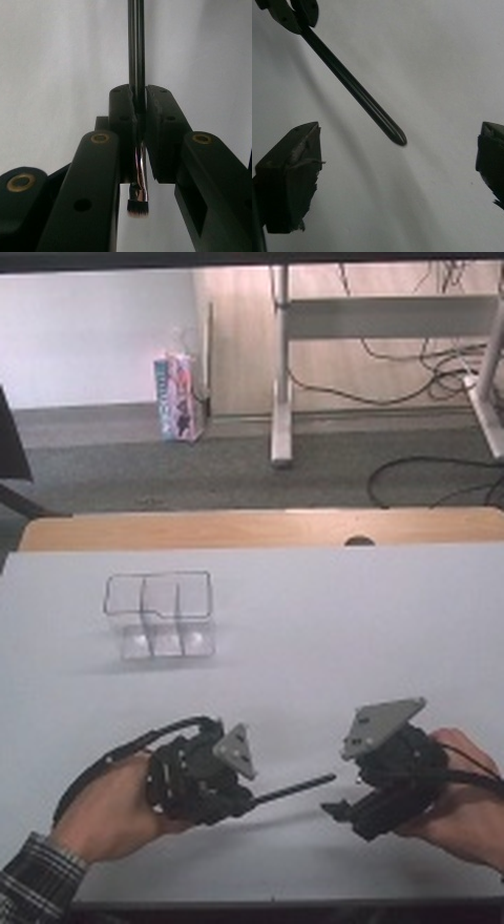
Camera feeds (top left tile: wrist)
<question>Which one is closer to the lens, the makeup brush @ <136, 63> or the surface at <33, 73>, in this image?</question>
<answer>makeup brush @ <136, 63></answer>
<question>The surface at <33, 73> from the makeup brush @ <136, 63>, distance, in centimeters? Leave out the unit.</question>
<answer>7.8</answer>
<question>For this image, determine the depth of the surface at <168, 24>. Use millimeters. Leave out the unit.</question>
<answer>157</answer>
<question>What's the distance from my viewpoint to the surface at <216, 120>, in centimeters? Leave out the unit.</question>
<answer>15.3</answer>
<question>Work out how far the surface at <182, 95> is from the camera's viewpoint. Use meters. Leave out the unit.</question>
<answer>0.153</answer>
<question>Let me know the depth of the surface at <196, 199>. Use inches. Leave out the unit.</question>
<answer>3.1</answer>
